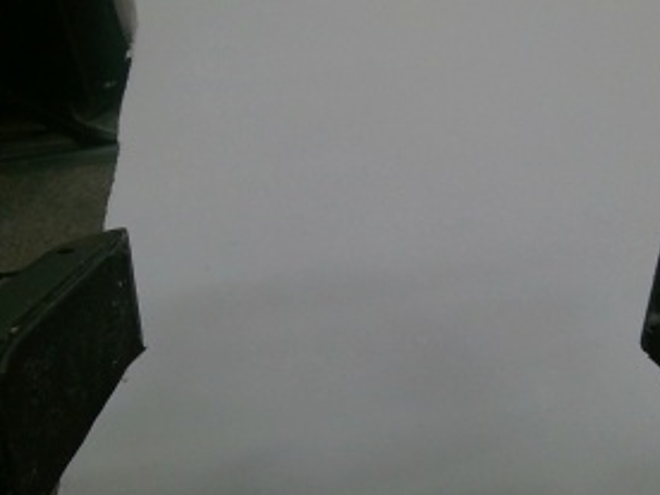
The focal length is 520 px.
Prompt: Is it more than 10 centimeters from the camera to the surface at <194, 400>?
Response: Yes.

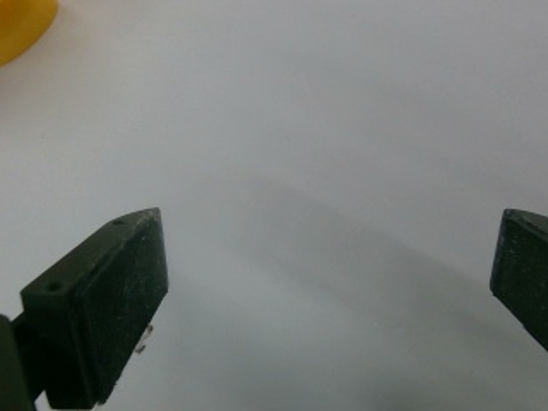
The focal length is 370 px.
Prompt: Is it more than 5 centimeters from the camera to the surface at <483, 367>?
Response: Yes.

